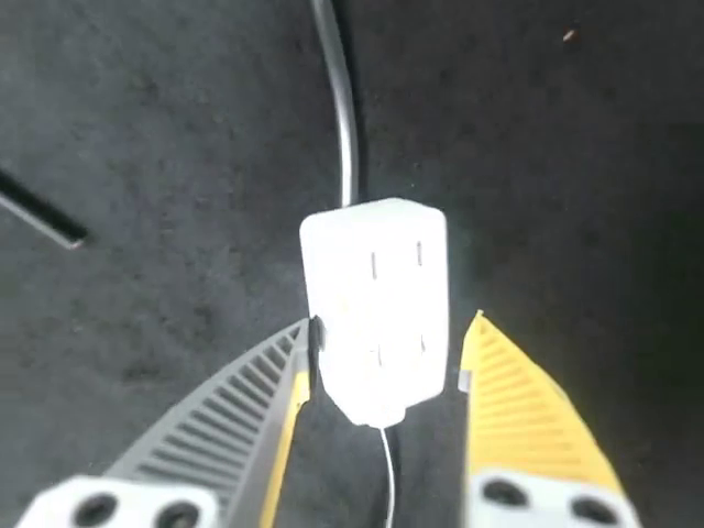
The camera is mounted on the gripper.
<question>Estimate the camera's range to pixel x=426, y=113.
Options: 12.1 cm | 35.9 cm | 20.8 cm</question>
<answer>12.1 cm</answer>
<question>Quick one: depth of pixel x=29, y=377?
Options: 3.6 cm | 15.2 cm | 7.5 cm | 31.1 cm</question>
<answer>15.2 cm</answer>
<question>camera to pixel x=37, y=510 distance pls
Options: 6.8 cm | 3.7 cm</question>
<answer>6.8 cm</answer>
